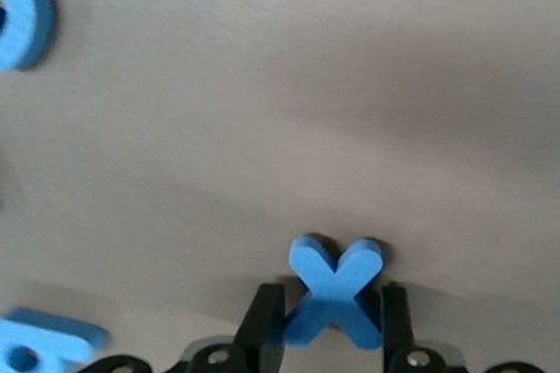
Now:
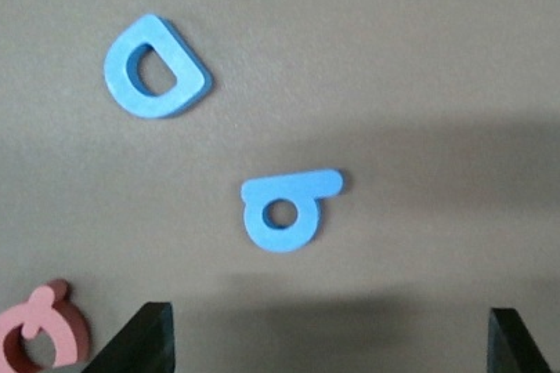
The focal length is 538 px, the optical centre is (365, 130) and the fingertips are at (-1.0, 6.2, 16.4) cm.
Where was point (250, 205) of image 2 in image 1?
out of view
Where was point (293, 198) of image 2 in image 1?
[39, 350]
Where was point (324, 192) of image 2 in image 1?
[69, 355]
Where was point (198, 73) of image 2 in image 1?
out of view
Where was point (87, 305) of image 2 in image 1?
out of view
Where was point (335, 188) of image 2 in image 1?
[80, 354]
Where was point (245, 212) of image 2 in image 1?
out of view
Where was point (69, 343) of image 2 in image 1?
out of view
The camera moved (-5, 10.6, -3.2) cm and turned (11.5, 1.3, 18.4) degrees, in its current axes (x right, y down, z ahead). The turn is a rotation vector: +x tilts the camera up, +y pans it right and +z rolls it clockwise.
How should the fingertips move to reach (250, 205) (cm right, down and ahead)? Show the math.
Same point in image 1: out of view, so can't triangulate
Estimated depth ≈ 17.5 cm
Right of the camera = (x - centre x) · depth / focal length = (250 - 365) · 17.5 / 538 = -3.7 cm
Down from the camera = (y - centre y) · depth / focal length = (205 - 130) · 17.5 / 538 = 2.4 cm
Offset = (right, down, depth) - fingertips = (-3.7, 2.4, 17.5) - (-1.0, 6.2, 16.4) = (-2.7, -3.8, 1.1) cm
Between the fingers? no
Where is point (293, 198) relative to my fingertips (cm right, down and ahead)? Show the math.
Same point in image 1: (39, 350)
Lens distortion: small
Corrected for the turn = (39, 350) rotated by (-11.5, -1.3, -18.4) degrees = (95, 606)
Shift in y = 606 - 198 = 408 px
Pixels from centre = 606 - 130 = 476 px
Depth = (focal length · move down - pixels from centre · move ahead) / shift = (538 · 10.6 - 476 · (-3.2)) / 408 = (5702.8 - (-1523.2)) / 408 = 7226 / 408 = 17.7 cm
Right of the camera = (x - centre x) · depth / focal length = (293 - 365) · 17.7 / 538 = -2.4 cm
Down from the camera = (y - centre y) · depth / focal length = (198 - 130) · 17.7 / 538 = 2.2 cm
Offset = (right, down, depth) - fingertips = (-2.4, 2.2, 17.7) - (-1.0, 6.2, 16.4) = (-1.4, -4.0, 1.3) cm
Between the fingers? no
